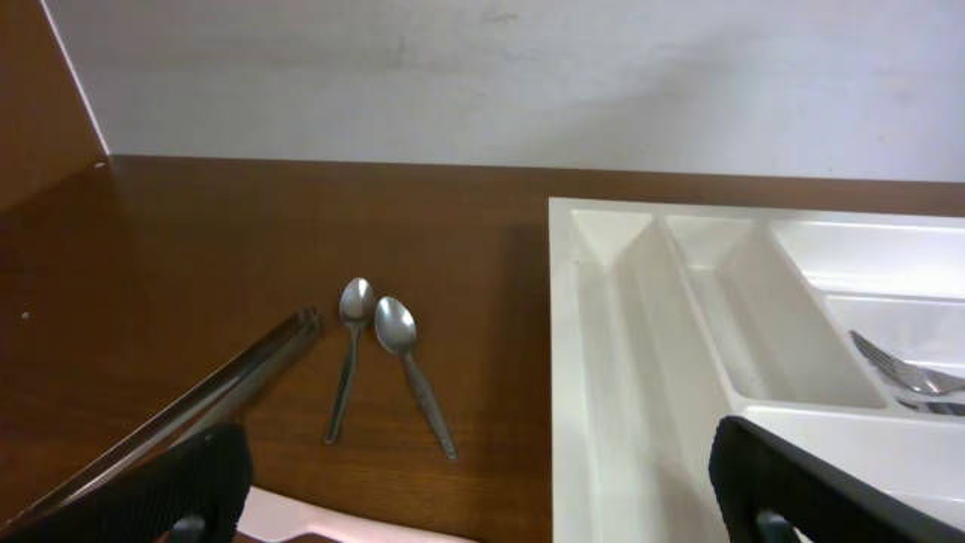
If the utensil located at (394, 317) and the fork located at (926, 382) exchange spots in this image, where does the utensil located at (394, 317) sit relative to the fork located at (926, 382), left or right? -> right
Which way in the image would the utensil located at (394, 317) need to slide to cover the fork located at (926, 382), right or left? -> right
